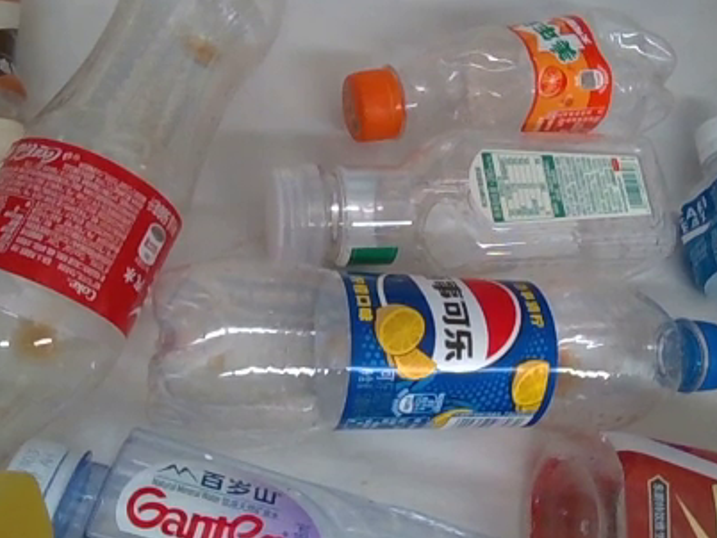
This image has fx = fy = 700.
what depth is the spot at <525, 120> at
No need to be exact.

12in.

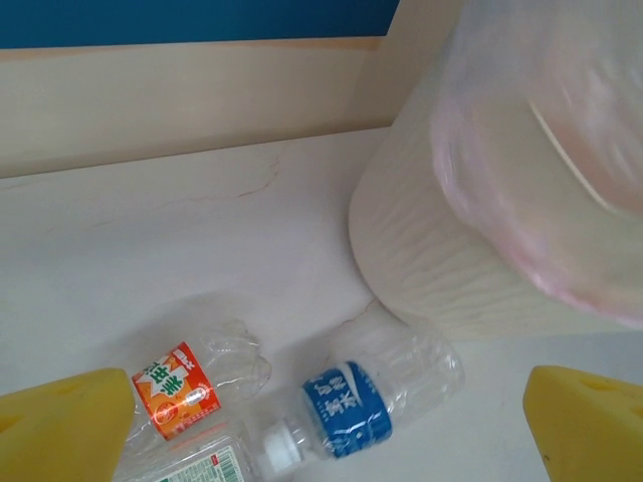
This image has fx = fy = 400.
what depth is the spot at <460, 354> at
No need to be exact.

15in.

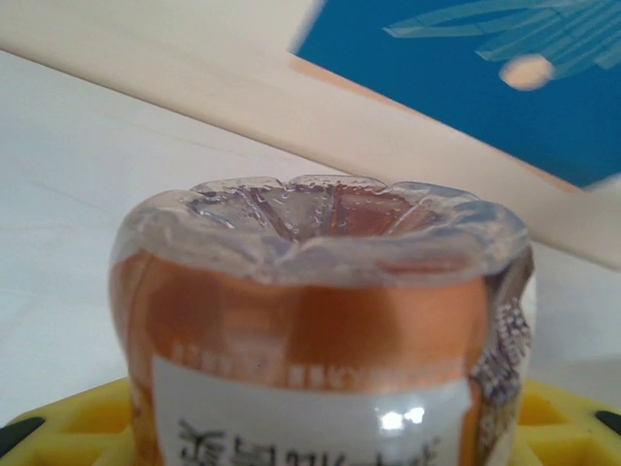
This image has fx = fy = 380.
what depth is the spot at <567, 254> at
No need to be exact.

26in.

